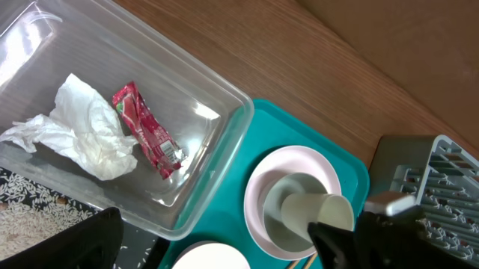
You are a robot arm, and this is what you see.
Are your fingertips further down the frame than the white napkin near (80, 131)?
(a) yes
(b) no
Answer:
a
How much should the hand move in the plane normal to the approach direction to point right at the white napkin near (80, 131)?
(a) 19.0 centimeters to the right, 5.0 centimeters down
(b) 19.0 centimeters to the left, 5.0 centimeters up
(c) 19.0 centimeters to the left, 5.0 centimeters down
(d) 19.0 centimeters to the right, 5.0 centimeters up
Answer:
c
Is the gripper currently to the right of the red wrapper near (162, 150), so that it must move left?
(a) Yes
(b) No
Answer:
a
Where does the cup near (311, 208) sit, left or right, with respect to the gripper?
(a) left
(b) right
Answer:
b
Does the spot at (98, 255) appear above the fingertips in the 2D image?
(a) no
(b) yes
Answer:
a
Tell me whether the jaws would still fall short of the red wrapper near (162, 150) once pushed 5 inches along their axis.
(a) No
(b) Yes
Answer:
b
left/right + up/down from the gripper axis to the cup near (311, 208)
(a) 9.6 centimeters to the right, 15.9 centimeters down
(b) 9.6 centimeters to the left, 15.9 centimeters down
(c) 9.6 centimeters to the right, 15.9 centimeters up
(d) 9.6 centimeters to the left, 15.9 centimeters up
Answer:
a
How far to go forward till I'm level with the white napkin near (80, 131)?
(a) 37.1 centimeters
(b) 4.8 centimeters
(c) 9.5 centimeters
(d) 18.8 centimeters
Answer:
d
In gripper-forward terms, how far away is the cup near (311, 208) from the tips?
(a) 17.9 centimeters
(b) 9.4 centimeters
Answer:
a
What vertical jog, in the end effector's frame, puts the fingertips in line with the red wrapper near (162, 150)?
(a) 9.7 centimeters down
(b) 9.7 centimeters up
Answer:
a
